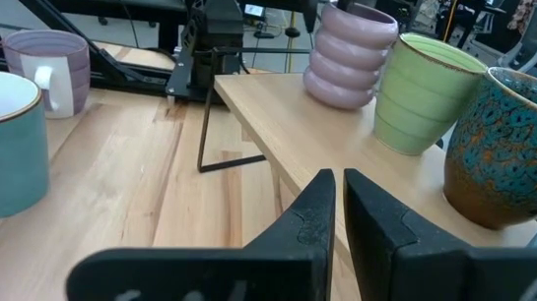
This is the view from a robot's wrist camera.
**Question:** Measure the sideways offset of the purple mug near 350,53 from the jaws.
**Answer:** 3.1 cm right

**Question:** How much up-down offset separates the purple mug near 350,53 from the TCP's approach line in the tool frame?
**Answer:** 0.8 cm up

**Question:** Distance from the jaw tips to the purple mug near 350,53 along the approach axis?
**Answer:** About 24.7 cm

